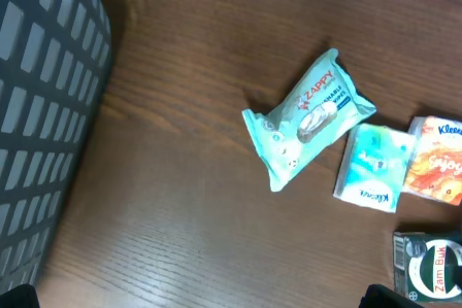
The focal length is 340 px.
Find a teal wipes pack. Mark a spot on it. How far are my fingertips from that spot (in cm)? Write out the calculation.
Where the fingertips would meet: pixel (192, 304), depth ≈ 9.5 cm
Teal wipes pack: pixel (323, 108), depth ≈ 29.6 cm
Forward = object depth - fingertip depth = 29.6 - 9.5 = 20.1 cm
Right of the fingertips ≈ 11.3 cm
Down from the fingertips ≈ -10.2 cm
Total distance = √(forward² + right² + down²) = √(20.1² + 11.3² + (-10.2)²) = 25.2 cm
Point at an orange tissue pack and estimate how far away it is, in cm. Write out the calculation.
Location: (444, 158)
Edge pixels: (428, 198), (448, 119)
Span in the image = √((448 - 428)² + (198 - 119)²) = 81 px
Real span ≈ 7.2 cm
Depth = focal length · real span / span in the image = 340 · 7.2 / 81 = 30.2 cm
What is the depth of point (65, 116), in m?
0.275
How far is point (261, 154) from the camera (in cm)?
31.1
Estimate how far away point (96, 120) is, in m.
0.350
